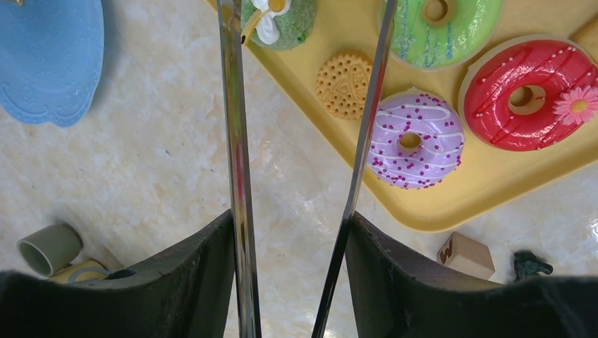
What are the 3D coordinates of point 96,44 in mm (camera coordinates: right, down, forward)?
(-192, -121, 287)

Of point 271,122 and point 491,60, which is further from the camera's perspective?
point 271,122

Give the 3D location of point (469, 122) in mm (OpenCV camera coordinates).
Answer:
(106, -30, 189)

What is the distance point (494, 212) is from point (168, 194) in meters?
0.327

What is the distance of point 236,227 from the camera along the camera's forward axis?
0.395 feet

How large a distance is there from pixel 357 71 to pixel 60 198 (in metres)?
0.463

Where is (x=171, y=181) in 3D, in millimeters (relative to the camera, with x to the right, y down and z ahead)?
(-144, 12, 344)

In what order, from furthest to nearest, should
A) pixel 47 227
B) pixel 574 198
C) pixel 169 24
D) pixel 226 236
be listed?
pixel 47 227 > pixel 169 24 > pixel 574 198 > pixel 226 236

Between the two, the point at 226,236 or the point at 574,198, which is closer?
the point at 226,236

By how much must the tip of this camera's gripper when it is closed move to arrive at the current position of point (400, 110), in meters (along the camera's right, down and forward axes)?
(0.069, -0.059, 0.048)

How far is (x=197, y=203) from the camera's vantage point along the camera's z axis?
1.130ft

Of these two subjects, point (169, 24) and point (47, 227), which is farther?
point (47, 227)

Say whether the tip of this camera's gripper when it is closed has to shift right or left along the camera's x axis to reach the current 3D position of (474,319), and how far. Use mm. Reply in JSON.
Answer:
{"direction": "right", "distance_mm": 31}

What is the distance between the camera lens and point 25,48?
33.0 centimetres

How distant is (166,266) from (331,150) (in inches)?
7.83

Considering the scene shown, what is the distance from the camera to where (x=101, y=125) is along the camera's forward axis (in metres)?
0.345

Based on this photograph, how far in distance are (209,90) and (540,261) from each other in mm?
311

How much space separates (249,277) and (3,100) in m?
0.427

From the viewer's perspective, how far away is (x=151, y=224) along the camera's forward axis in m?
0.390

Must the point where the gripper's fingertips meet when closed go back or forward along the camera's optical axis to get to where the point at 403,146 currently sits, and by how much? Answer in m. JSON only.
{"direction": "forward", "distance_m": 0.075}

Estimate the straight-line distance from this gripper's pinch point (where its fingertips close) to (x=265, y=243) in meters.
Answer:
0.198

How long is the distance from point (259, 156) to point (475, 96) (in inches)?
7.16

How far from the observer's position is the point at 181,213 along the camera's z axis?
0.360 meters

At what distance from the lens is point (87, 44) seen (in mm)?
296

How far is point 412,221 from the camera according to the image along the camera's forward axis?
255mm

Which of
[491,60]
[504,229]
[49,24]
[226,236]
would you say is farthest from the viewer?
[49,24]

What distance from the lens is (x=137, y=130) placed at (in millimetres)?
330
